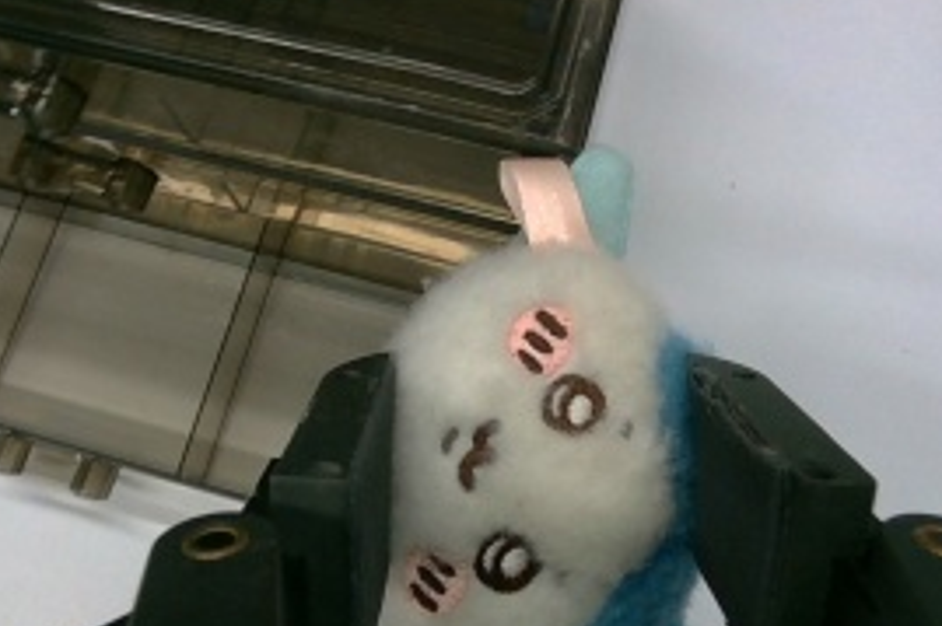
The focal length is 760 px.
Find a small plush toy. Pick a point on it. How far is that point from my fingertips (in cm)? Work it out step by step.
Where the fingertips would meet: at (535, 410), depth ≈ 11.2 cm
Small plush toy: at (541, 568), depth ≈ 8.7 cm
Ahead = object depth − fingertip depth = 8.7 − 11.2 = -2.5 cm
Right of the fingertips ≈ -0.1 cm
Down from the fingertips ≈ 1.6 cm
Total distance = √(ahead² + right² + down²) = √((-2.5)² + (-0.1)² + 1.6²) = 3.0 cm
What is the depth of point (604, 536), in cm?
8.4
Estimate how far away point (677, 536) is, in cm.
8.8
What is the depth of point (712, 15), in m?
0.25
